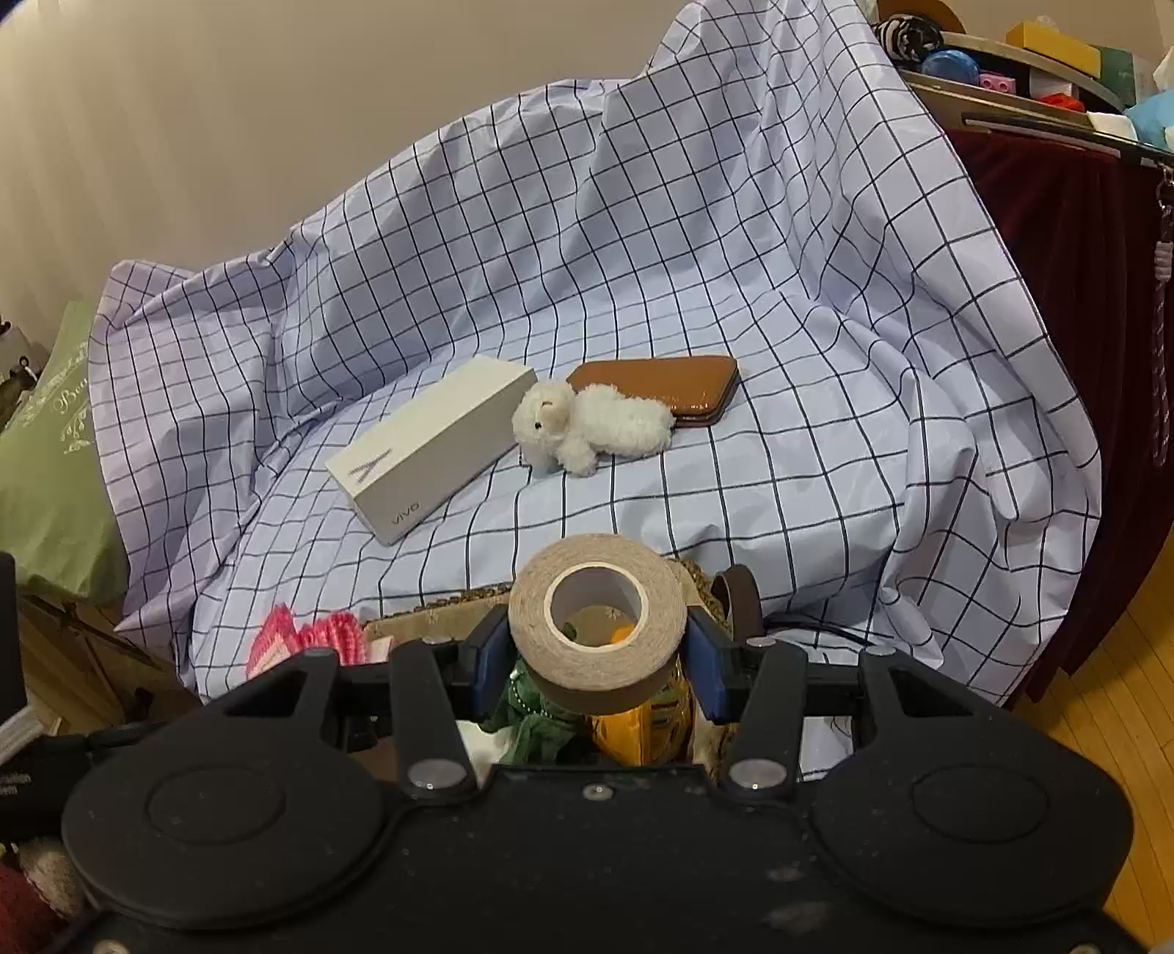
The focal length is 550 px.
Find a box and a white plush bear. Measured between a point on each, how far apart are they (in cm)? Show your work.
Box: pixel (405, 465), depth: about 39.3 cm
White plush bear: pixel (560, 425), depth: about 37.1 cm
Offset in the image plane: about 12.2 cm
Depth offset = 39.3 - 37.1 = 2.2 cm
Distance = sqrt(offset in the image plane^2 + depth offset^2) = sqrt(12.2^2 + 2.2^2) = 12.4 cm
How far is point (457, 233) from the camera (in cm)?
58.3
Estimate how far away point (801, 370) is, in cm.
39.2
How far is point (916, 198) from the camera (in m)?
0.28
